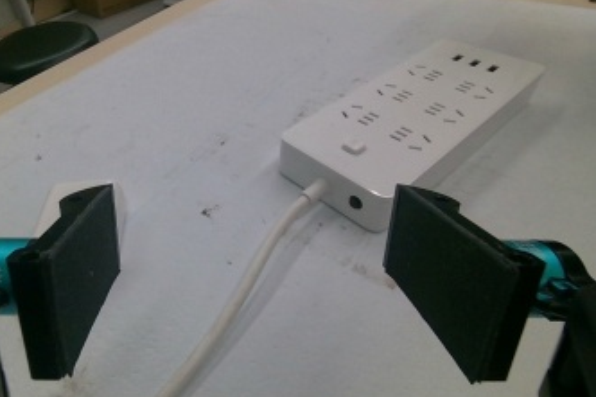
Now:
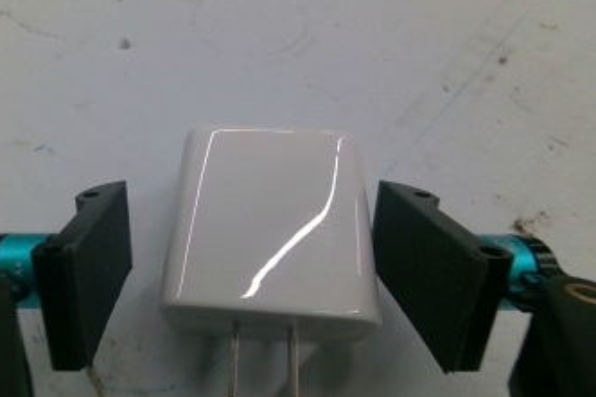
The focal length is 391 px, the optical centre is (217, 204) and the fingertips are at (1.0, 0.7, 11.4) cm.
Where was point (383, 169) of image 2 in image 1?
[150, 197]
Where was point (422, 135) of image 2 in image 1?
[174, 181]
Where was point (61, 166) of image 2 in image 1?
[3, 216]
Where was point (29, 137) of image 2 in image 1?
out of view
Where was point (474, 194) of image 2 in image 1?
[189, 202]
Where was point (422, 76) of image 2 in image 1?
[182, 155]
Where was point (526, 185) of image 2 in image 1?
[213, 195]
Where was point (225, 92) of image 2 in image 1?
[84, 174]
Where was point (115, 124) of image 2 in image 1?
[29, 195]
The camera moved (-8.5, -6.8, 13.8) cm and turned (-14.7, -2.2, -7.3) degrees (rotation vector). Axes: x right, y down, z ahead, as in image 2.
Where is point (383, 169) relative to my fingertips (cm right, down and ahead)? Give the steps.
In image 1: (150, 197)
Lens distortion: small
With the camera's turn undone = (150, 197) rotated by (14.7, 2.2, 7.3) degrees = (171, 87)
Parallax in x = 171 - 383 = -212 px
Pixels from centre = 171 - 217 = -46 px
Depth = (focal length × move right - pixels from centre × move ahead) / parallax = (391 × (-8.5) - (-46) × 13.8) / (-212) = (-3323.5 - (-634.8)) / (-212) = -2688.7 / (-212) = 12.7 cm
Right of the camera = (x - centre x) × depth / focal length = (383 - 217) × 12.7 / 391 = 5.4 cm
Down from the camera = (y - centre y) × depth / focal length = (169 - 204) × 12.7 / 391 = -1.1 cm
From the fingertips = (right, down, depth) - fingertips = (5.4, -1.1, 12.7) - (1.0, 0.7, 11.4) = (4.4, -1.8, 1.3) cm
If I closed now, would that point be between the fingertips? no
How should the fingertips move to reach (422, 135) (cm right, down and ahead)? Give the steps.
In image 1: (174, 181)
Lens distortion: small
With the camera's turn undone = (174, 181) rotated by (14.7, 2.2, 7.3) degrees = (197, 72)
Parallax in x = 197 - 422 = -225 px
Pixels from centre = 197 - 217 = -20 px
Depth = (focal length × move right - pixels from centre × move ahead) / parallax = (391 × (-8.5) - (-20) × 13.8) / (-225) = (-3323.5 - (-276)) / (-225) = -3047.5 / (-225) = 13.5 cm
Right of the camera = (x - centre x) × depth / focal length = (422 - 217) × 13.5 / 391 = 7.1 cm
Down from the camera = (y - centre y) × depth / focal length = (135 - 204) × 13.5 / 391 = -2.4 cm
From the fingertips = (right, down, depth) - fingertips = (7.1, -2.4, 13.5) - (1.0, 0.7, 11.4) = (6.1, -3.1, 2.1) cm
If I closed now, would that point be between the fingertips? no
